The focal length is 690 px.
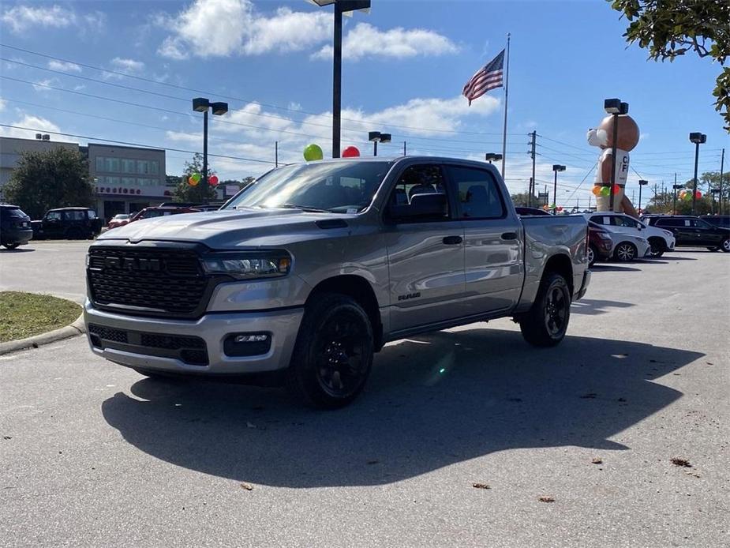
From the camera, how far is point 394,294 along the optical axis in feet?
18.4

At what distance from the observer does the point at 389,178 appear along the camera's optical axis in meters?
5.85

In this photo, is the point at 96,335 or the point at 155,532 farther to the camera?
the point at 96,335

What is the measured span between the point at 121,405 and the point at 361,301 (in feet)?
6.69

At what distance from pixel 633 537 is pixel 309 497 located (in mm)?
1613

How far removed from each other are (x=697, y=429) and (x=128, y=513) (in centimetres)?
385

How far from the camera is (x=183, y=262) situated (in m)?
4.65

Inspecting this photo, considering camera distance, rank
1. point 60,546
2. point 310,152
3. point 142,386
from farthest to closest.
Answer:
point 310,152
point 142,386
point 60,546

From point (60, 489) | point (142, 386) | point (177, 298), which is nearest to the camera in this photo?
point (60, 489)

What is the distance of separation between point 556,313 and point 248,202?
12.5ft

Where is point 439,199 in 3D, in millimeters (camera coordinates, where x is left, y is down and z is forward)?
(-619, -622, 5746)

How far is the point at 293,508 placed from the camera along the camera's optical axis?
353 cm

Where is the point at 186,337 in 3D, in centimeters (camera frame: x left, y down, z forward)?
(119, 43, 461)

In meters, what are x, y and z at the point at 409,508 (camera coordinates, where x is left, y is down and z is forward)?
(-0.23, 1.20, 3.53)

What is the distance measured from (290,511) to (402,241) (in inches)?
107

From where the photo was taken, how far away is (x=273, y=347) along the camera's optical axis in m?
4.66

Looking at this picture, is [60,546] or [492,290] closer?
[60,546]

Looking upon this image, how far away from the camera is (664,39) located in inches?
262

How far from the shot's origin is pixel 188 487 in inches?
149

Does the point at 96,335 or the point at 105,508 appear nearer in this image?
the point at 105,508

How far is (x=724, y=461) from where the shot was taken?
430 centimetres

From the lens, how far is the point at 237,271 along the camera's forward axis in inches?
181

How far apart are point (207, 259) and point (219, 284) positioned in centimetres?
19
